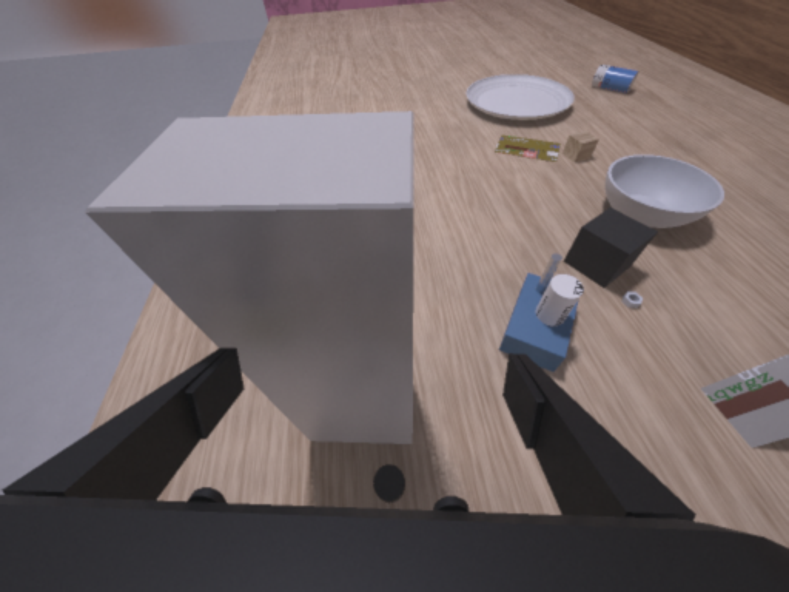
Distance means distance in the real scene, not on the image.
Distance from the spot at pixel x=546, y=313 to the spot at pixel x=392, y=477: 6.4 in
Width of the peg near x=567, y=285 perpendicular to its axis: 0.9 in
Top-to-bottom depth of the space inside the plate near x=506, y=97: 0.5 in
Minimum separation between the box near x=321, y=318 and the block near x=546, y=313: 3.1 in
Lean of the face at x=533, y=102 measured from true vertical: 90 deg
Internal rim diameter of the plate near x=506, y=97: 6.7 in
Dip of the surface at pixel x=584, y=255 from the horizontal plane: 90 deg
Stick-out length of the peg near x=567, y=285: 1.4 in
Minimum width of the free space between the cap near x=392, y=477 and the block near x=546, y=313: 4.9 in
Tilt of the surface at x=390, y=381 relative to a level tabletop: 90 deg
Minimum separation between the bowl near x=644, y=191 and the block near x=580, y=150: 2.6 in
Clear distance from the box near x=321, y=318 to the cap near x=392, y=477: 0.6 in
